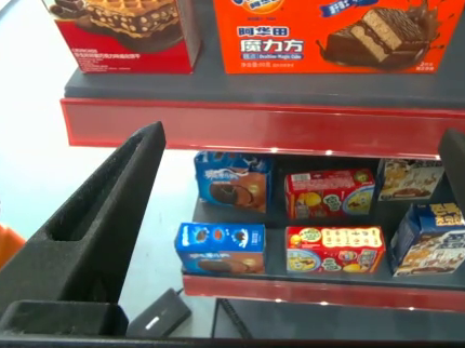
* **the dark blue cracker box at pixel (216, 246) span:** 13.1 cm
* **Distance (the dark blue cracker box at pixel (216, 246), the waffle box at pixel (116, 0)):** 37.0 cm
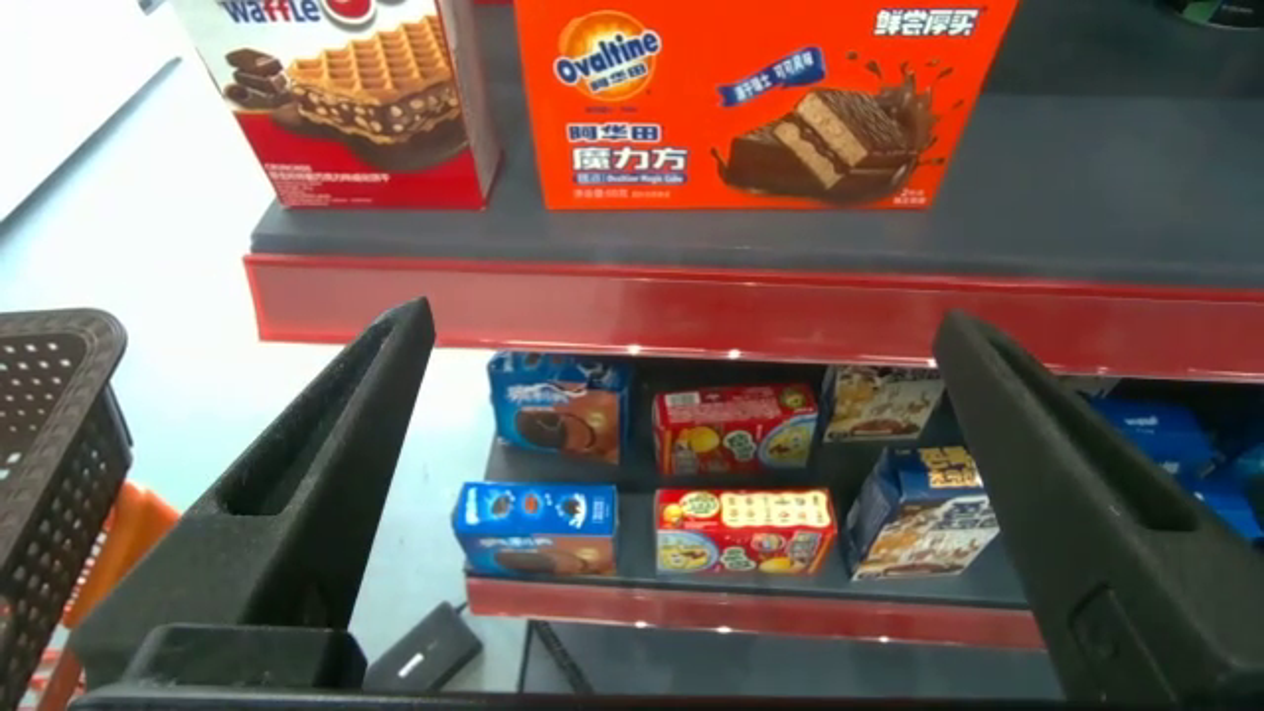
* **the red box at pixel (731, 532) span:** 14.2 cm
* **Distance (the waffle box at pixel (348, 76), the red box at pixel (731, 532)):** 41.5 cm
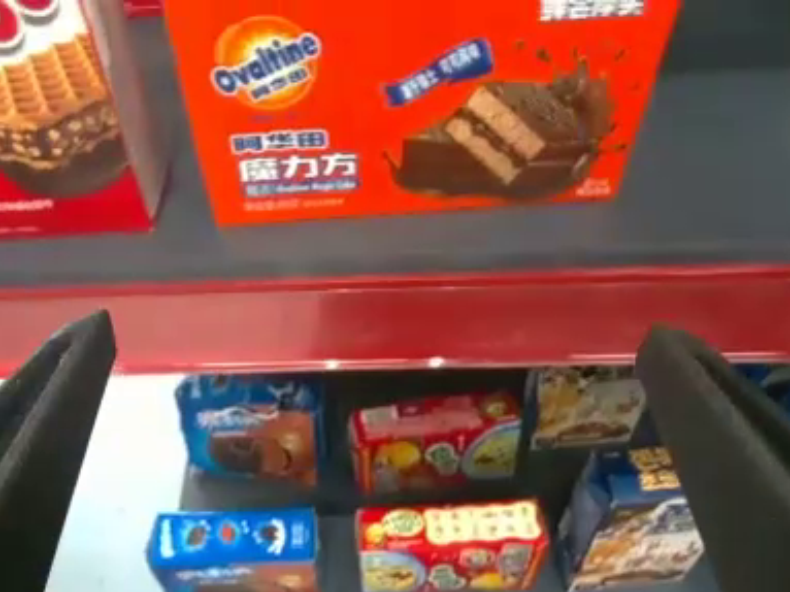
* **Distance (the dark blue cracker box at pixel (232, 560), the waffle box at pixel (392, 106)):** 37.7 cm
